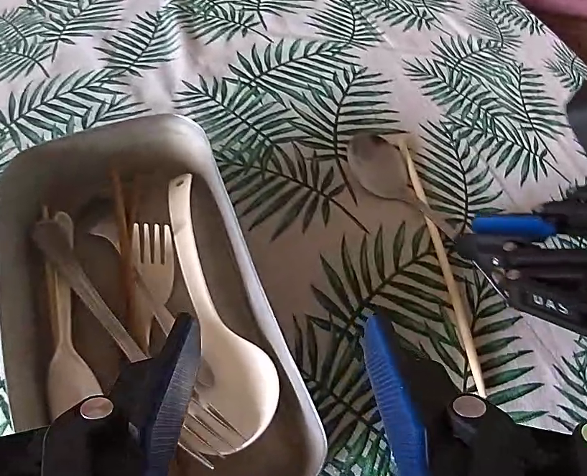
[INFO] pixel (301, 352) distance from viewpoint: 23.3 centimeters
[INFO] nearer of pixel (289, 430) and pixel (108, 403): pixel (108, 403)
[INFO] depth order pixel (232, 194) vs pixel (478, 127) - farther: pixel (478, 127)
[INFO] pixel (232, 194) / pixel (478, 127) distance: 22.1 centimeters
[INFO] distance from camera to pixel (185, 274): 22.5 centimeters
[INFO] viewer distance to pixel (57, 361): 19.3 centimeters
